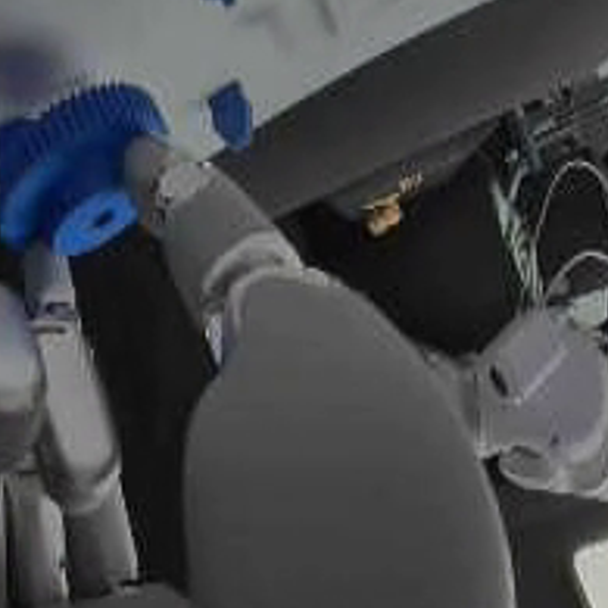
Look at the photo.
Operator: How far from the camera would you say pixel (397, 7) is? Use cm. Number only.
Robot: 19.2
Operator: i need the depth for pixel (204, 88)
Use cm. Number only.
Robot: 19.4
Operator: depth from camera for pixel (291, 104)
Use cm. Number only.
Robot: 26.5
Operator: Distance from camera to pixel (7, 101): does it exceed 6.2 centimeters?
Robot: yes
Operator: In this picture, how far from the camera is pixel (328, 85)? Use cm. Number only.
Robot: 27.2
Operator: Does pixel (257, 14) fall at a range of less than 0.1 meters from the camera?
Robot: no
